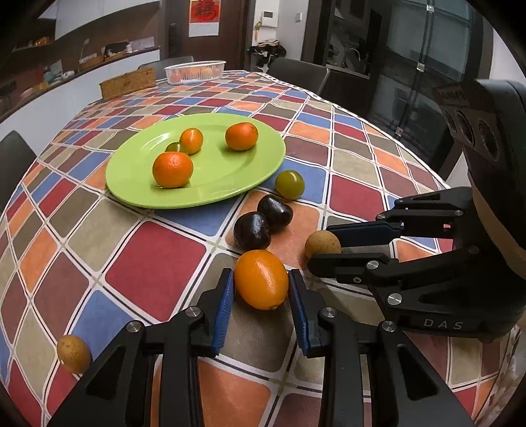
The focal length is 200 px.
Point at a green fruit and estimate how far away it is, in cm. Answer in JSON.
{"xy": [289, 184], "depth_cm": 18.0}
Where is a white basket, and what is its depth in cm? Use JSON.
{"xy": [196, 70], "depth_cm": 56.9}
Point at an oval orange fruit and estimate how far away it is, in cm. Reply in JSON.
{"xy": [261, 279], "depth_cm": 10.9}
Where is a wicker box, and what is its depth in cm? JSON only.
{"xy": [128, 81], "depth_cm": 54.7}
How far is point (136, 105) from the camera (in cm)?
42.7
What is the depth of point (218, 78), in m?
0.660
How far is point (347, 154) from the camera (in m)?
0.276
